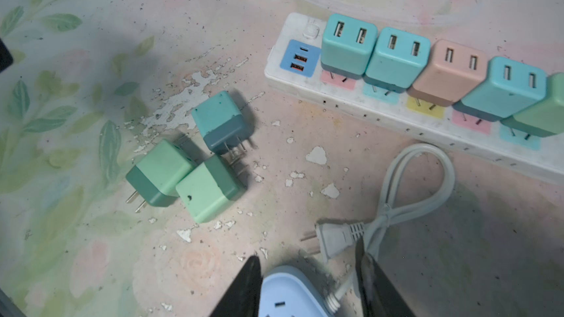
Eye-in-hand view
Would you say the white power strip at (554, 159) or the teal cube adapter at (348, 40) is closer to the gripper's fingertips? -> the teal cube adapter
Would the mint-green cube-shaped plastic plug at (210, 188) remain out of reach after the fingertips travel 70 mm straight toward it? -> yes
